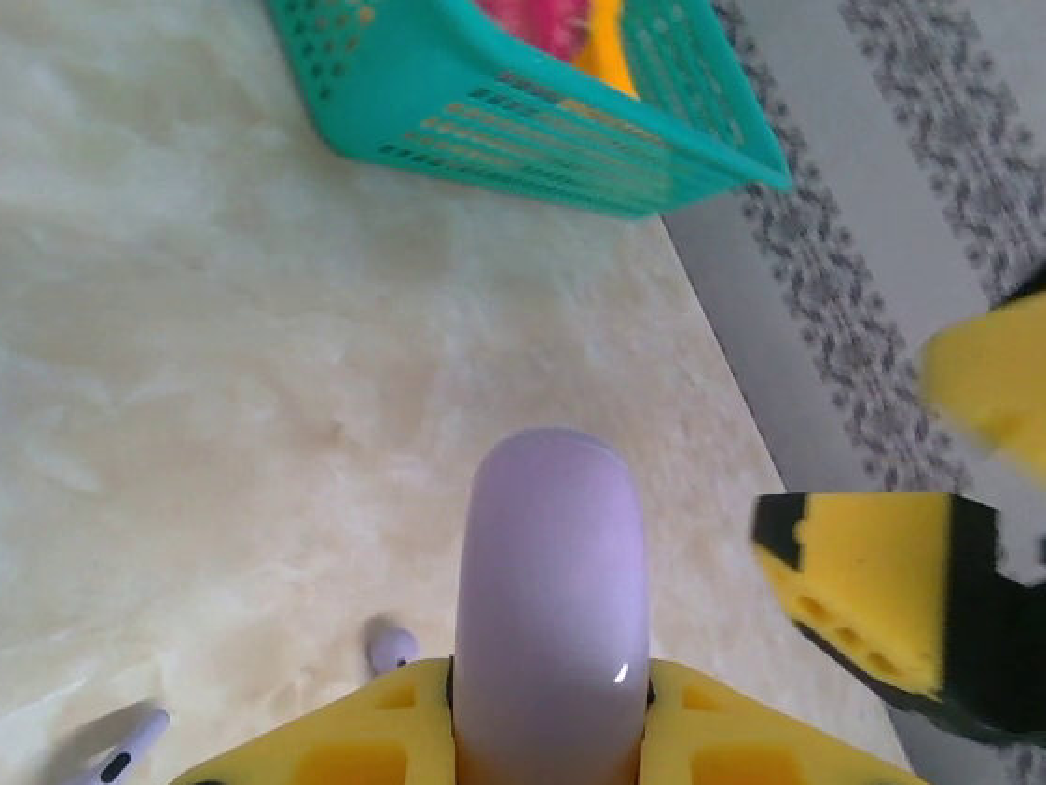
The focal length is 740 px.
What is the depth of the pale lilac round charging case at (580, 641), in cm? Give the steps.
Physical size ≈ 2.0 cm
Edge pixels: (456, 636), (648, 645)
Size in pixels = √((648 − 456)² + (645 − 636)²) = 192 px
Depth = focal length × physical size ÷ size in pixels = 740 × 2.0 ÷ 192 = 7.7 cm
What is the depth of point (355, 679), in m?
0.231
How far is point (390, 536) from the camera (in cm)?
26.3
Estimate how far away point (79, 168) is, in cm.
22.7
